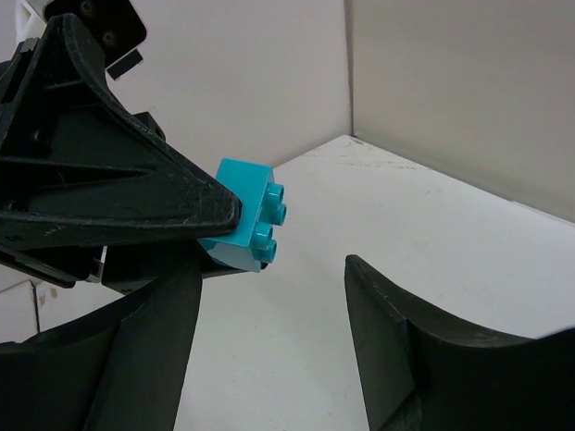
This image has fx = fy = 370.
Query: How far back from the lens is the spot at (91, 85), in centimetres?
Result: 13.7 cm
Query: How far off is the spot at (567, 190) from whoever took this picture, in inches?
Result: 20.9 in
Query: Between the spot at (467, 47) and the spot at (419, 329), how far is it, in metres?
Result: 0.619 m
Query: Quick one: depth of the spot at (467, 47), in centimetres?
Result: 56.4 cm
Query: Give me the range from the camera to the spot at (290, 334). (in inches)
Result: 17.9 in
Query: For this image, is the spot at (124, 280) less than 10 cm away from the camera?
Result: No
